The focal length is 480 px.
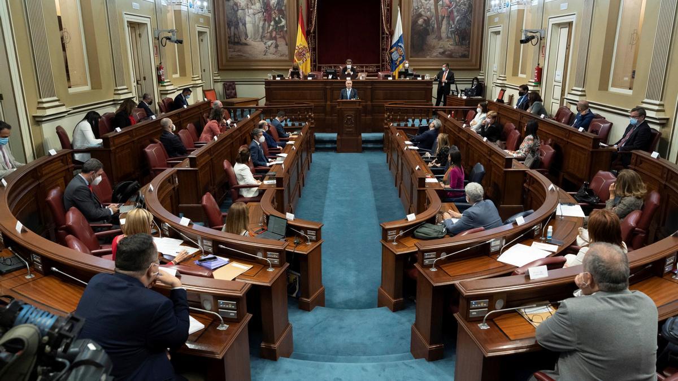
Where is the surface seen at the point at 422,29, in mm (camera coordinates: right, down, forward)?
(2731, -5260, 15633)

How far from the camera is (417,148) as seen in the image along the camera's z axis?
7539mm

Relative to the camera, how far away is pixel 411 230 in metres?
4.42

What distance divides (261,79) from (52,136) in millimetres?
9428

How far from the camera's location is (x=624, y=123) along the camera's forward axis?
8.26 meters

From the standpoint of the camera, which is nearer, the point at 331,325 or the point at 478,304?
the point at 478,304

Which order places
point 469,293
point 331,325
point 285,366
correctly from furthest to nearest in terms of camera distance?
1. point 331,325
2. point 285,366
3. point 469,293

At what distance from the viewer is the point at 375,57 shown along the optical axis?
16.8 meters

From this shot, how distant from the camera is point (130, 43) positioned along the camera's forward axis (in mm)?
10719

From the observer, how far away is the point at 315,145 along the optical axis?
1135 centimetres

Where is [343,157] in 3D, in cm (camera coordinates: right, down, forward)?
(9, -72, 1062)

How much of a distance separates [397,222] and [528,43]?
10184mm

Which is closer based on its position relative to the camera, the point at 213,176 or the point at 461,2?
the point at 213,176

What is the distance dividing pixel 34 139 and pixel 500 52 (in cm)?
1208

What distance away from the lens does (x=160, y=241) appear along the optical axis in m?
3.90

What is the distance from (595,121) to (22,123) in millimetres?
9121

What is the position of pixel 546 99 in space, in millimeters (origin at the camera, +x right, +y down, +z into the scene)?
(4918, -2168, 11375)

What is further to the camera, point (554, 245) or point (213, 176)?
point (213, 176)

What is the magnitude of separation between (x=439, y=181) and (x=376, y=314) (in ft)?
9.18

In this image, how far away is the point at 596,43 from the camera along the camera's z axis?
30.8 feet

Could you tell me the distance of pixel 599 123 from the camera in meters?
8.31

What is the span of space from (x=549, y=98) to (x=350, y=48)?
297 inches

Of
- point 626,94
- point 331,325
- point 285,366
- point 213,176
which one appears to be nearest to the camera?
point 285,366
